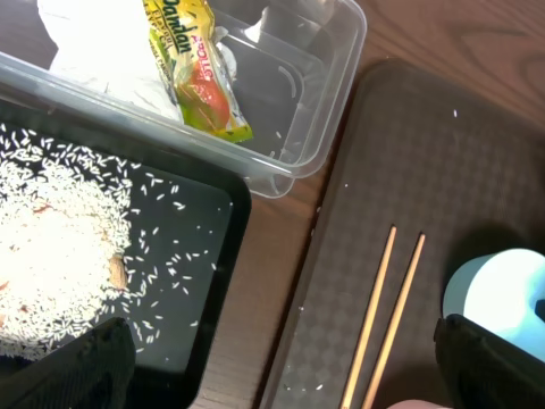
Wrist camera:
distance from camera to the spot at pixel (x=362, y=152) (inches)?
13.8
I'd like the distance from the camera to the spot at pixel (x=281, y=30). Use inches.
13.4
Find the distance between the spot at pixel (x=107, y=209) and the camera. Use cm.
29.9
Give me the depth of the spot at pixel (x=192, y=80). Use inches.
11.3
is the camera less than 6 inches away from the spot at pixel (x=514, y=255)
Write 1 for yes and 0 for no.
0
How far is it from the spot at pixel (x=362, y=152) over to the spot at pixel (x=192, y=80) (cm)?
16.8
